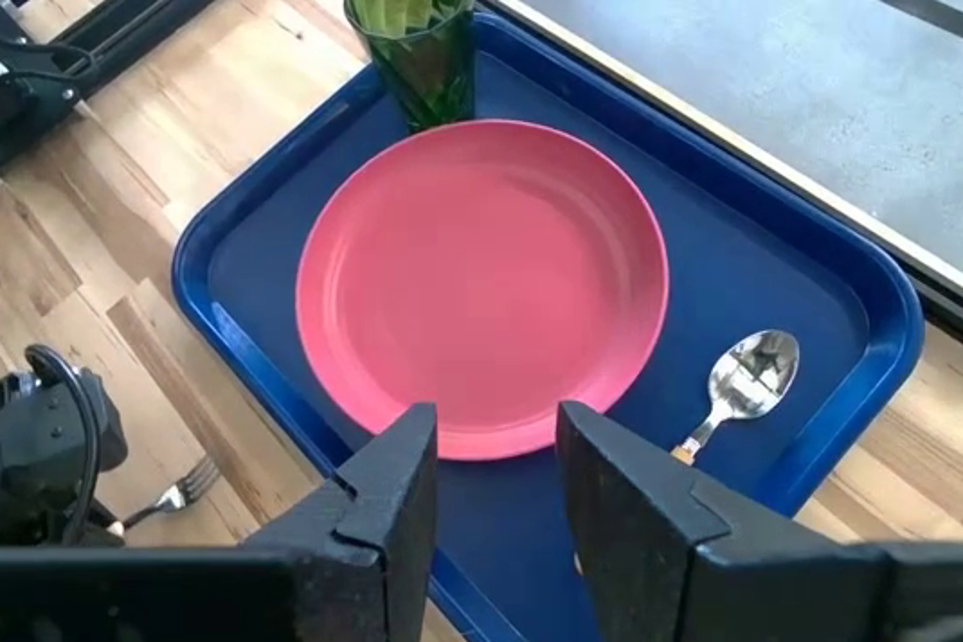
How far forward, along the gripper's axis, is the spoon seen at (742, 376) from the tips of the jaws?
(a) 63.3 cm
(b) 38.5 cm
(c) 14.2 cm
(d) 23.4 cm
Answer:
(d)
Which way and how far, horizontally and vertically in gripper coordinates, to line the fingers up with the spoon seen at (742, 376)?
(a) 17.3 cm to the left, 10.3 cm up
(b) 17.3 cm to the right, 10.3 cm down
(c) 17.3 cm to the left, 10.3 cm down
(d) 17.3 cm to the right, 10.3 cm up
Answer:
(b)
